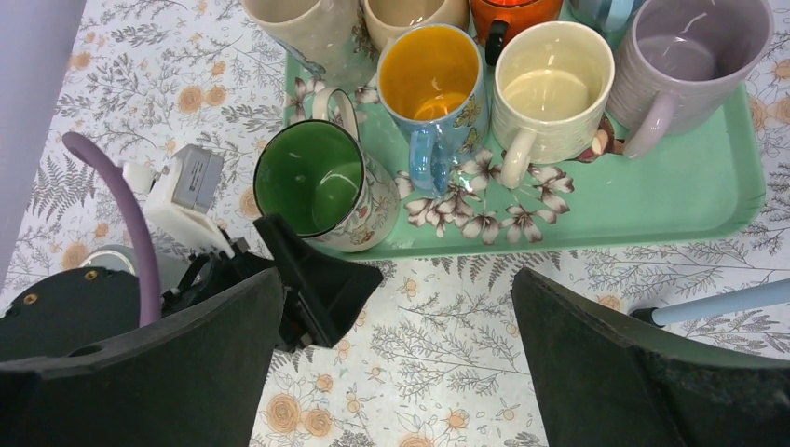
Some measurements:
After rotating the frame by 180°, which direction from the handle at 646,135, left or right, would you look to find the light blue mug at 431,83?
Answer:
Right
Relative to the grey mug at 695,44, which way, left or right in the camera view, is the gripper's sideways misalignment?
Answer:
Left
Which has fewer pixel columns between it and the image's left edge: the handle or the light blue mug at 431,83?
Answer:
The light blue mug
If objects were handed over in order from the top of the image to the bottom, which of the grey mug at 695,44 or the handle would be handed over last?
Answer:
The handle
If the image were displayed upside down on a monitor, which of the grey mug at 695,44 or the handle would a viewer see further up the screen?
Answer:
The handle
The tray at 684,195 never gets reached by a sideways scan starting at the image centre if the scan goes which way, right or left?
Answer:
Left
